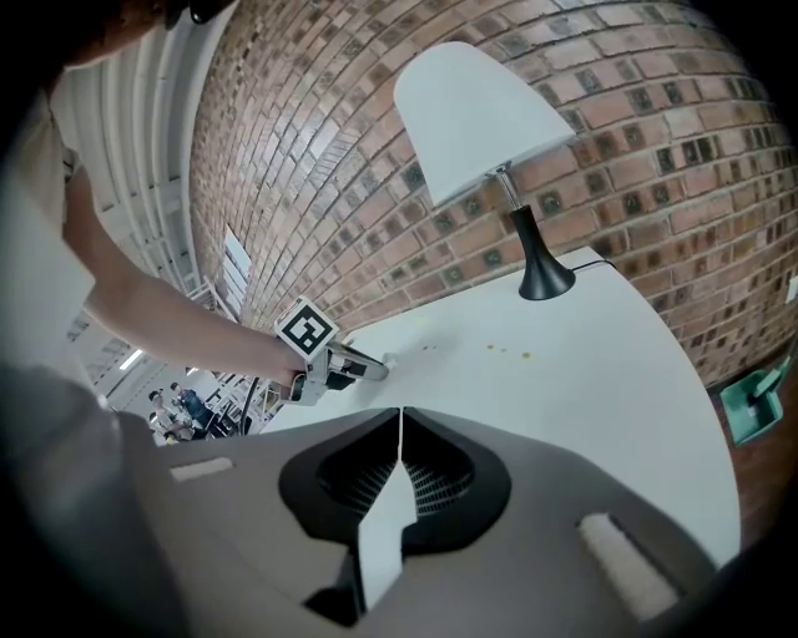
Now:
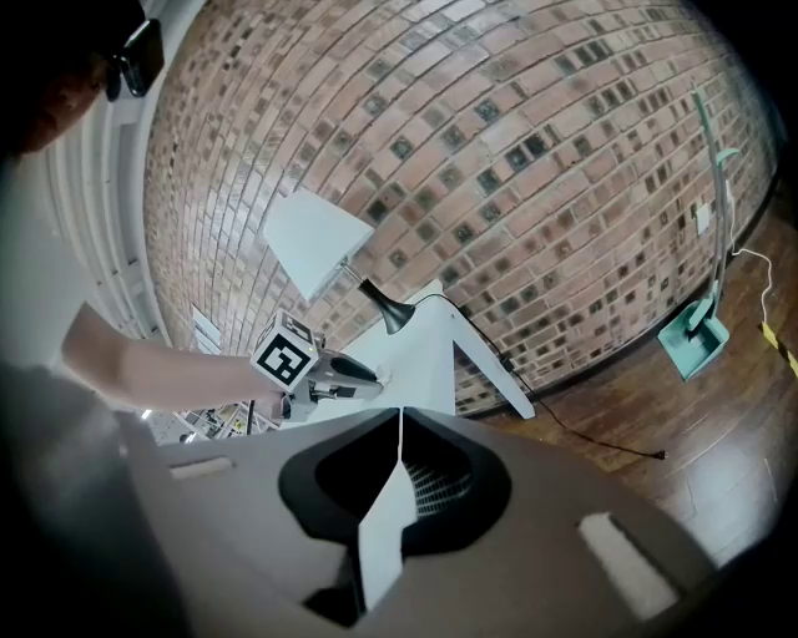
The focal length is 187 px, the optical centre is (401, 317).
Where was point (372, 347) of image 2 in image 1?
[485, 312]
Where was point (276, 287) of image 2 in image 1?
[345, 205]
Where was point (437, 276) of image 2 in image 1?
[588, 243]
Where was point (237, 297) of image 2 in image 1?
[285, 216]
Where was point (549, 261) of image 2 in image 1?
[687, 274]
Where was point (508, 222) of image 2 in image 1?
[671, 213]
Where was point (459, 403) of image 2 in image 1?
hidden
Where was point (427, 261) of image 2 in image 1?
[584, 219]
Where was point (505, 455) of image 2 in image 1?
on the gripper
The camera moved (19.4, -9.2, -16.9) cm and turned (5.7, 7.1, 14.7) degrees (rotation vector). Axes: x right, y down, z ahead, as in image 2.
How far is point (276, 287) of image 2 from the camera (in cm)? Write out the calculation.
Same point in image 1: (345, 205)
Lens distortion: too large to triangulate
Estimated depth ≈ 63.0 cm
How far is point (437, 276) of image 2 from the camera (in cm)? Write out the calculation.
Same point in image 1: (588, 243)
Lens distortion: too large to triangulate
Estimated depth ≈ 49.8 cm
